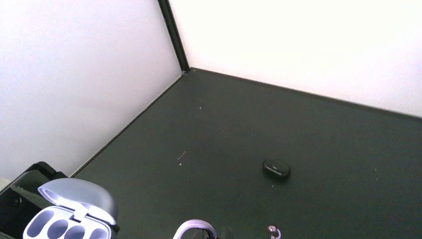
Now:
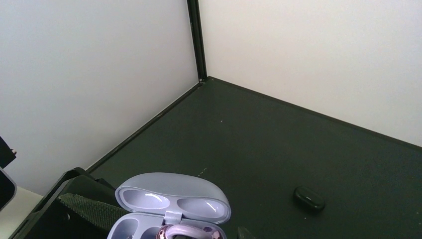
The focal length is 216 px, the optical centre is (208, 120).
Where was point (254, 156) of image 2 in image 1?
[229, 136]
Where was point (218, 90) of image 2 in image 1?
[199, 79]
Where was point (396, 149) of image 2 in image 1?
[362, 113]
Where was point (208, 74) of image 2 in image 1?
[190, 66]
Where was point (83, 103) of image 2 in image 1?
[70, 105]
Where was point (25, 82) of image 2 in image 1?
[13, 92]
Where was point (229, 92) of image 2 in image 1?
[209, 80]
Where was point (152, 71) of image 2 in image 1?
[132, 69]
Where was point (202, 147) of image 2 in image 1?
[182, 133]
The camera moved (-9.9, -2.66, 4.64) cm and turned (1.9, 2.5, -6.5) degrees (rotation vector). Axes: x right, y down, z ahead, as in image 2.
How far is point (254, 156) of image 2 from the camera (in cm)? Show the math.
Match in image 1: (229, 136)
Lens distortion: small
Without the rotation = (229, 136) rotated by (-1.9, -2.5, 6.5) degrees = (217, 145)
Shift in x = 217 − 254 = -37 px
Pixels from centre = 217 − 208 = 9 px
Depth = (focal length × move right − pixels from centre × move ahead) ÷ shift = (216 × (-9.9) − 9 × 4.64) ÷ (-37) = (-2138.4 − 41.76) ÷ (-37) = -2180.16 ÷ (-37) = 58.9 cm
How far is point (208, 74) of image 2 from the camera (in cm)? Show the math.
Match in image 1: (190, 66)
Lens distortion: small
Without the rotation = (190, 66) rotated by (-1.9, -2.5, 6.5) degrees = (186, 71)
Shift in x = 186 − 208 = -22 px
Pixels from centre = 186 − 208 = -22 px
Depth = (focal length × move right − pixels from centre × move ahead) ÷ shift = (216 × (-9.9) − (-22) × 4.64) ÷ (-22) = (-2138.4 − (-102.08)) ÷ (-22) = -2036.32 ÷ (-22) = 92.6 cm
